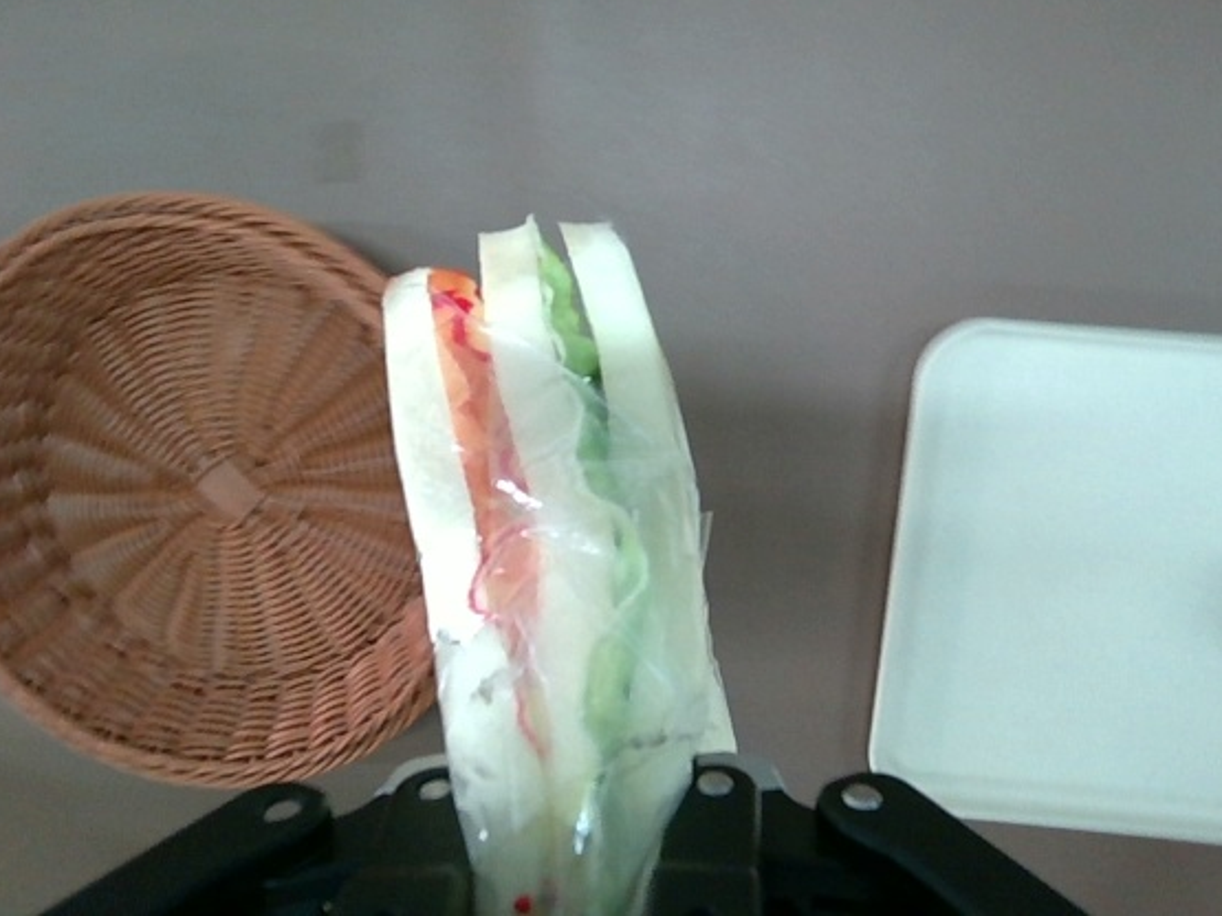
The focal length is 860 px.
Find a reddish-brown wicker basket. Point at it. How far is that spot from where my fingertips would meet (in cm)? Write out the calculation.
Where the fingertips would meet: pixel (586, 674), depth ≈ 16.3 cm
Reddish-brown wicker basket: pixel (159, 496), depth ≈ 44.8 cm
Forward = object depth - fingertip depth = 44.8 - 16.3 = 28.5 cm
Right of the fingertips ≈ -24.6 cm
Down from the fingertips ≈ -0.2 cm
Distance = sqrt(forward^2 + right^2 + down^2) = sqrt(28.5^2 + (-24.6)^2 + (-0.2)^2) = 37.6 cm
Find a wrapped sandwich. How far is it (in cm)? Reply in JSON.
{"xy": [551, 566], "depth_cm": 12.9}
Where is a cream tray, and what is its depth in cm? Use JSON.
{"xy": [1128, 566], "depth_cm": 43.8}
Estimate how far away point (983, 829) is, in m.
0.469
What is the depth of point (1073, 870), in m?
0.470
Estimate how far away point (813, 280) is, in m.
0.427
